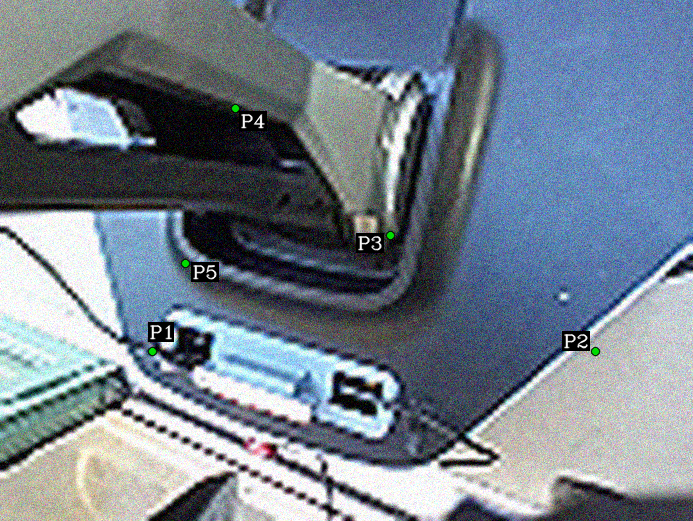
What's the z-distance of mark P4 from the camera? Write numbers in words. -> eight inches
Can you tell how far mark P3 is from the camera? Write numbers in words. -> fourteen inches
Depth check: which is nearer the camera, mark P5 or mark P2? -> mark P5
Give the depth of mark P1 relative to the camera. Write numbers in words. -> nineteen inches
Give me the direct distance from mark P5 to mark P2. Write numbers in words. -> nineteen inches
